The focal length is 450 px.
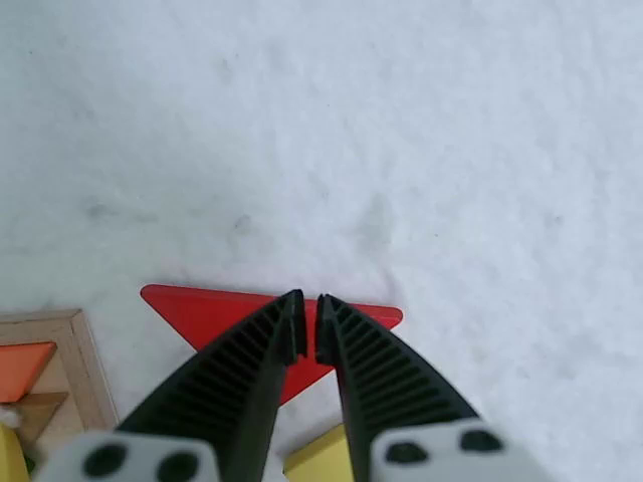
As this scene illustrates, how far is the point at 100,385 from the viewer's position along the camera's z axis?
184mm

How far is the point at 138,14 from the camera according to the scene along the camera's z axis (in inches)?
5.59

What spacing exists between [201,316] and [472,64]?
125mm

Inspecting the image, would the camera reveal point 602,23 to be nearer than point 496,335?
Yes

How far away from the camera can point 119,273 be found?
6.75 inches

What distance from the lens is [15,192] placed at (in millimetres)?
164

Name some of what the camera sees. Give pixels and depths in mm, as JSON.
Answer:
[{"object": "red triangle", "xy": [201, 307], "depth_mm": 164}]

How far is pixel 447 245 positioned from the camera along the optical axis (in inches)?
6.21

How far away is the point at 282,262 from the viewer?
16.4cm

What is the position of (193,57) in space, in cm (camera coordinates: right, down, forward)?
(-4.4, -5.9, 14.5)

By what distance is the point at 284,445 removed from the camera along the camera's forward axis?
191 millimetres

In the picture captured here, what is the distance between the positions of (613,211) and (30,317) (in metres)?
0.213

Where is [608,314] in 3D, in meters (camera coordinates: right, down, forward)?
(0.098, 0.026, 0.161)

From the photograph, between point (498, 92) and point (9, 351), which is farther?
point (9, 351)

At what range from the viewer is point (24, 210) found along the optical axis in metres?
0.166

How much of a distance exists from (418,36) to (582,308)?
109 mm

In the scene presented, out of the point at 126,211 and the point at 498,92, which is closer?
the point at 498,92

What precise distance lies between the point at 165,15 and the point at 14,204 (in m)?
0.089
